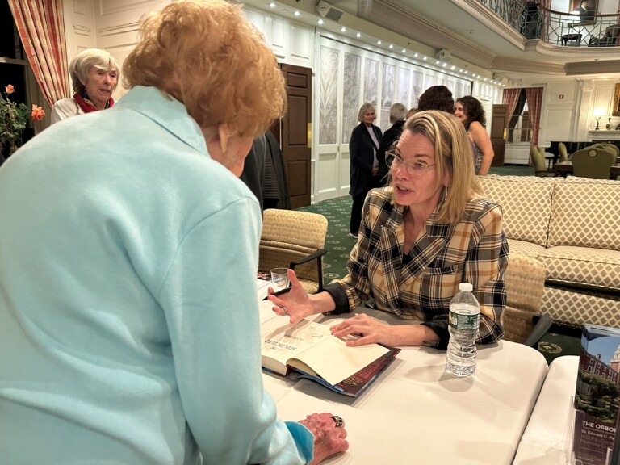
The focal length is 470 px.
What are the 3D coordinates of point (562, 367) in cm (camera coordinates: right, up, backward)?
(68, -36, -128)

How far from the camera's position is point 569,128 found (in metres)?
16.6

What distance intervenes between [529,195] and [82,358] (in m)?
3.96

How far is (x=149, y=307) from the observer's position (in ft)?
1.94

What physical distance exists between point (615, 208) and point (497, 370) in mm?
2974

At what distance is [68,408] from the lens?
0.56m

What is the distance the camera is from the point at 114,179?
1.90ft

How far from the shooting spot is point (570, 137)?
1656 cm

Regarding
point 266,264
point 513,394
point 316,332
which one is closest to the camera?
point 513,394

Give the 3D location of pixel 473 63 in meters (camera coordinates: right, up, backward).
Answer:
(4.53, 4.69, -13.16)

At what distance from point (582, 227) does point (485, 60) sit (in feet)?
38.3

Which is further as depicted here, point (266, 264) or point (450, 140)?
point (266, 264)

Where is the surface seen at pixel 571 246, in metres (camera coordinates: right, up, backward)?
(2.06, -0.11, -3.75)

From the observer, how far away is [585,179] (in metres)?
3.85

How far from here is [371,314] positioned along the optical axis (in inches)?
65.4

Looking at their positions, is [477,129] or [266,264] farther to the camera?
[477,129]

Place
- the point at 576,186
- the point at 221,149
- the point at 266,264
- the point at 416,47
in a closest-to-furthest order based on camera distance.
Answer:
the point at 221,149
the point at 266,264
the point at 576,186
the point at 416,47

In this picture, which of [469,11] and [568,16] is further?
[568,16]

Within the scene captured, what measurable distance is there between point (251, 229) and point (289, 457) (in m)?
0.39

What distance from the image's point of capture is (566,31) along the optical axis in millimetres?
16062

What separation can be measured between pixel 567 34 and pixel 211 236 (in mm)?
18240

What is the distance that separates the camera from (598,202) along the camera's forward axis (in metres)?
3.64

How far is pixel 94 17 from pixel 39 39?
0.83 metres
